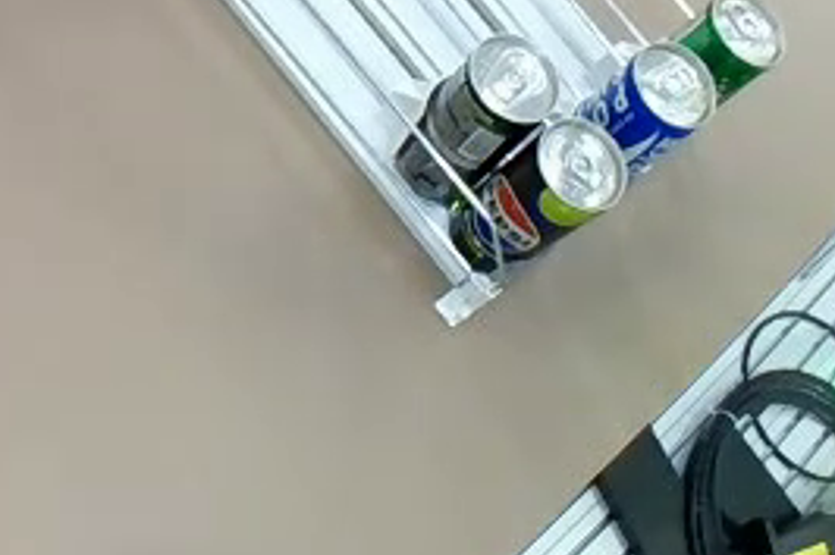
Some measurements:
**Would the robot find the blue can near 657,101 narrow enough for its fingers, which open to 5 inches?
A) No B) Yes**
B

**To sit in the horizontal centre of the image, should the blue can near 657,101 move right or left?
A) right B) left**
B

**For horizontal centring in the photo, must the green can near 742,39 travel left or right?
A) right B) left**
B

